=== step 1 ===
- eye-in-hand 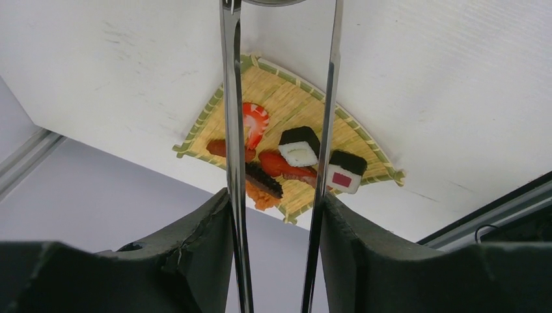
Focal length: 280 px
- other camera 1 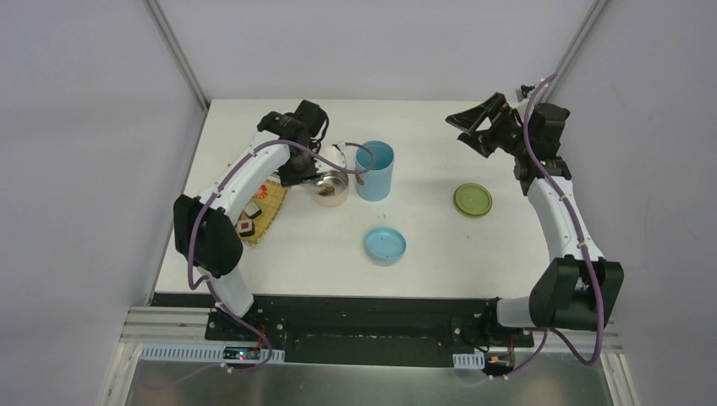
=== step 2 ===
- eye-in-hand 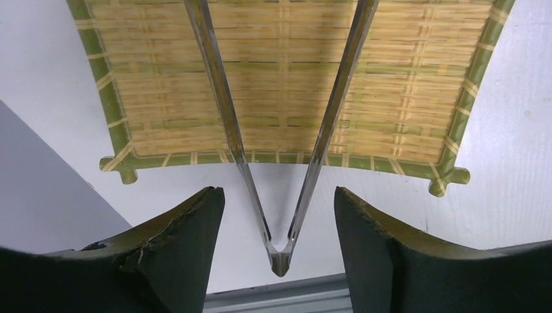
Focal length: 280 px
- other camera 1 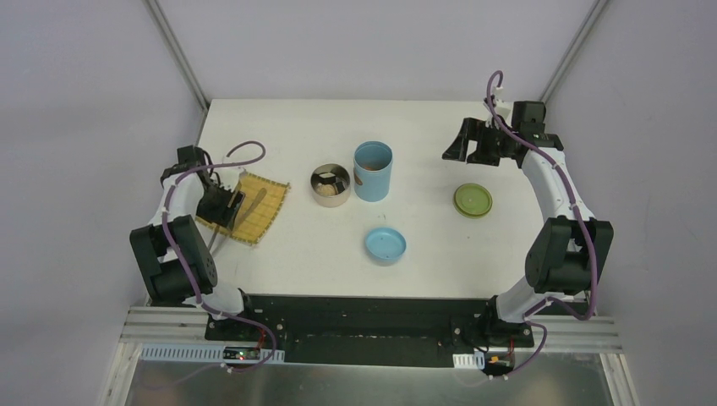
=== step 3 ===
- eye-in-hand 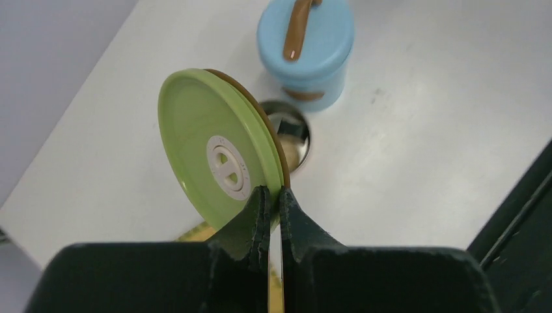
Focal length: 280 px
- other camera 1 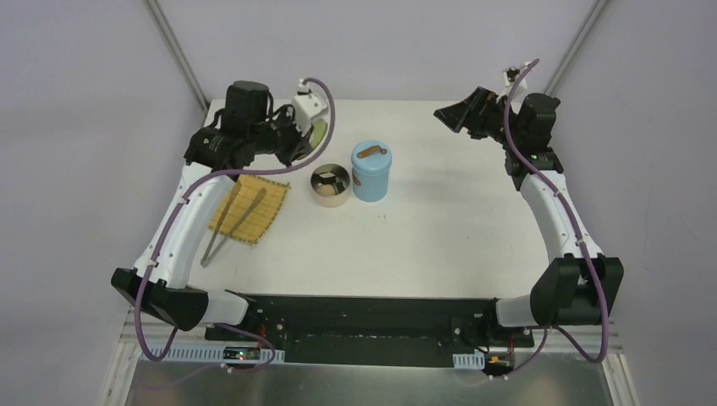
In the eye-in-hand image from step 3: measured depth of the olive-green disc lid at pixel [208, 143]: 17.4 cm
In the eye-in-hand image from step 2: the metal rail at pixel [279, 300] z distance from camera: 32.3 cm
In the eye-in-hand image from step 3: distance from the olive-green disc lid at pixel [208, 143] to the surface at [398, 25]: 40.8 cm
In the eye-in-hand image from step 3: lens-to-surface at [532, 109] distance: 40.1 cm
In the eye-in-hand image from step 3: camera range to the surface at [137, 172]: 50.6 cm
